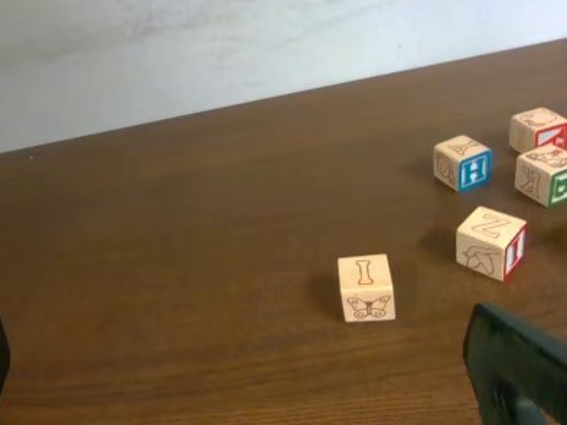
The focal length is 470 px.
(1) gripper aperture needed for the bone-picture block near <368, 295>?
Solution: Around 3.0 centimeters
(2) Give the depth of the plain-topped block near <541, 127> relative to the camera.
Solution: Around 36.9 centimeters
